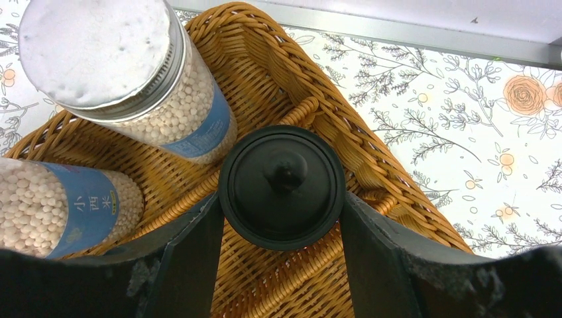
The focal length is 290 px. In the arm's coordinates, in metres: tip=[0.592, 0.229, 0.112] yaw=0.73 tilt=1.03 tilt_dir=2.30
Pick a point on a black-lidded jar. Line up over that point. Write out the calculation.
Black-lidded jar: at (281, 187)
Where the gripper would land: (282, 197)
Offset right in the picture ≈ 0.001 m
Offset up in the picture ≈ 0.004 m
Picture right, in the arm's axes = (cos(yaw), sin(yaw)) = (cos(0.73), sin(0.73)) = (0.745, 0.667)
Picture up, in the arm's axes = (-sin(yaw), cos(yaw)) = (-0.667, 0.745)
Move = offset right × picture right + offset up × picture up = 0.001 × (0.745, 0.667) + 0.004 × (-0.667, 0.745) = (-0.002, 0.004) m
Goal = tip + move = (0.592, 0.229) + (-0.002, 0.004) = (0.590, 0.233) m
Distance to move = √((-0.002)² + 0.004²) = 0.004 m
Already lined up (within 0.02 m)? 0.004 < 0.02, so yes
